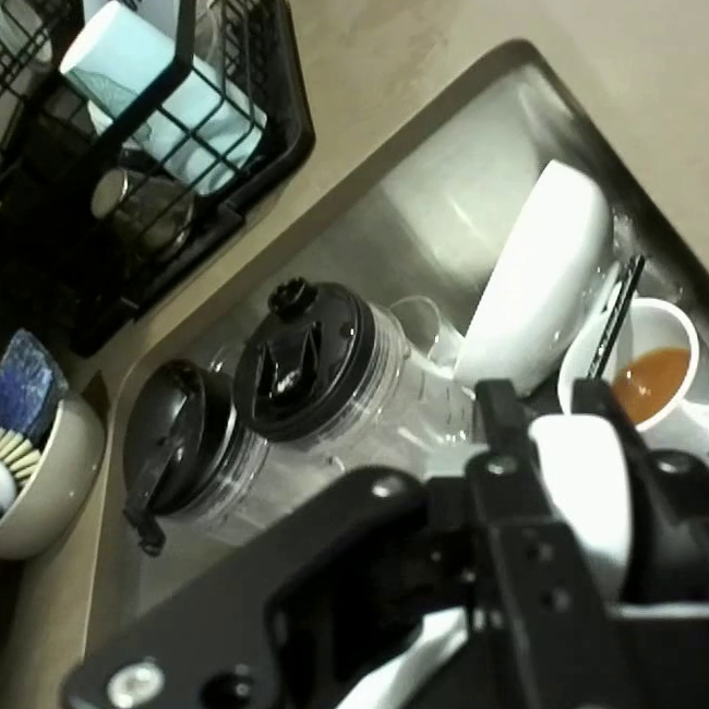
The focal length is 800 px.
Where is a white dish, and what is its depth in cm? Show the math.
Position in the image: (556, 265)
Opposite edges: (496, 266), (593, 311)
Apparent span = sqrt((593 - 496)^2 + (311 - 266)^2) = 107 px
Real span: about 6.9 cm
Distance from the camera = focal length * real span / apparent span = 800 * 6.9 / 107 = 51.6 cm
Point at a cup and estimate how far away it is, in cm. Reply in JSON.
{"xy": [692, 423], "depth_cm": 43.5}
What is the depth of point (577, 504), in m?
0.130
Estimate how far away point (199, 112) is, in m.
0.569
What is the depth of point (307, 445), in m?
0.425
